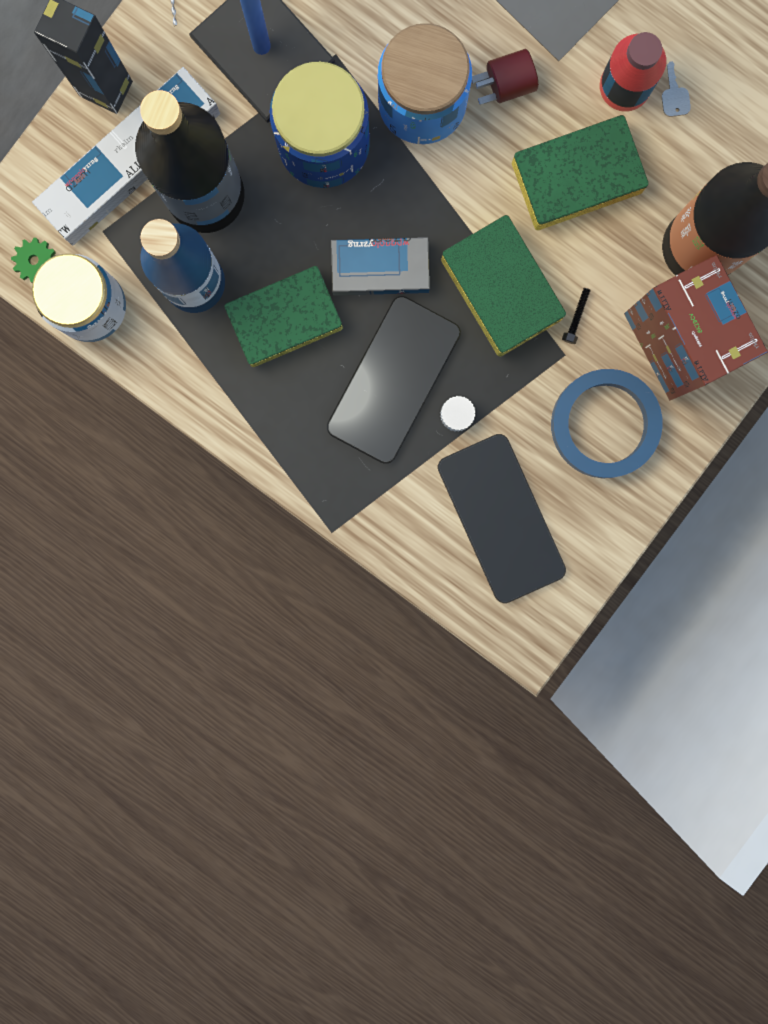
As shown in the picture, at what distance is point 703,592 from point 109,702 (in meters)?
0.853

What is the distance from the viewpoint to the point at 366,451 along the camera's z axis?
57.83 inches

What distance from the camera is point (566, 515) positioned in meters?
1.477

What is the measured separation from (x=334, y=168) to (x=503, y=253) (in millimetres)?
178

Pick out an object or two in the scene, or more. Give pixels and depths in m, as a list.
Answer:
- bottle (633, 71): 1.384 m

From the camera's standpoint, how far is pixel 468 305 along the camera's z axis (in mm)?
1471

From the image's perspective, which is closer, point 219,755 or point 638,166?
point 638,166

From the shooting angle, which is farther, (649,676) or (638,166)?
(649,676)

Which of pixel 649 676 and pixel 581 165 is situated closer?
pixel 581 165

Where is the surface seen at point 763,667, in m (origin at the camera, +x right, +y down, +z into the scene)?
(0.316, 0.130, 1.270)

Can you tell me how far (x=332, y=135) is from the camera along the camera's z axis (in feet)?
4.427

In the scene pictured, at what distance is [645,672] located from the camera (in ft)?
5.447

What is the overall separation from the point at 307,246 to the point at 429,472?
0.818ft

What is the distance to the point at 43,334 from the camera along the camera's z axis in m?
2.087

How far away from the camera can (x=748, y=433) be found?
2.083m

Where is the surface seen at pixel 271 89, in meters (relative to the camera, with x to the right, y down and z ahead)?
(-0.108, -0.406, 1.465)

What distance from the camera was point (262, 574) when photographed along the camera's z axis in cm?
208.4

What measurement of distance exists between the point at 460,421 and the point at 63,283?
389 mm
